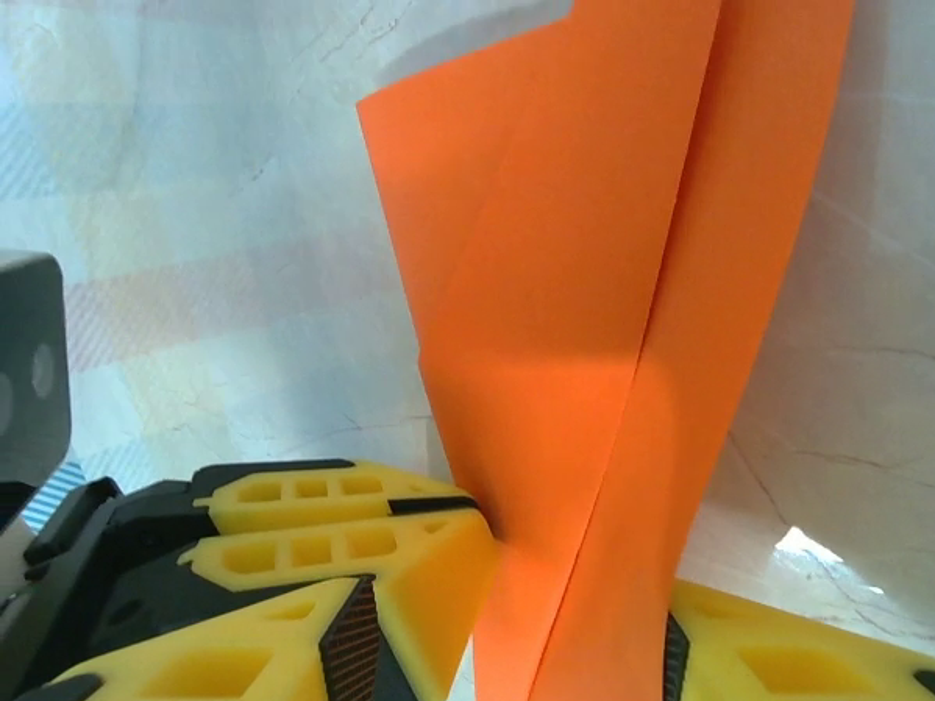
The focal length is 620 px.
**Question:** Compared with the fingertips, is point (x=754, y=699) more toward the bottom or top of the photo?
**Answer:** bottom

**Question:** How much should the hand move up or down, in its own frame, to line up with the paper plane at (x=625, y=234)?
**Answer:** up by 4.9 cm

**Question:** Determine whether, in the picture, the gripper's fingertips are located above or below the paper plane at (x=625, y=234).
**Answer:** below

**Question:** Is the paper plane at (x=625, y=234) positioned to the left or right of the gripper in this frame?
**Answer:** right

